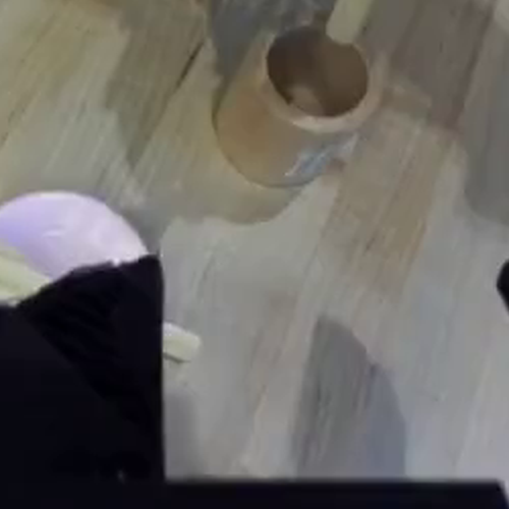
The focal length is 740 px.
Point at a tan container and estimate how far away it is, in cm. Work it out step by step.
Position in the image: (290, 129)
Opposite edges: (243, 65), (344, 147)
Apparent span = √((344 − 243)² + (147 − 65)²) = 130 px
Physical span ≈ 5.5 cm
Distance from the camera = focal length × physical span / apparent span = 740 × 5.5 / 130 = 31.3 cm
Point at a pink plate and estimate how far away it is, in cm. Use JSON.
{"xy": [55, 224], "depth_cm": 31.6}
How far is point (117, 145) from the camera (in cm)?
34.1
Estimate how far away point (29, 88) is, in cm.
34.2
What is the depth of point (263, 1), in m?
0.382
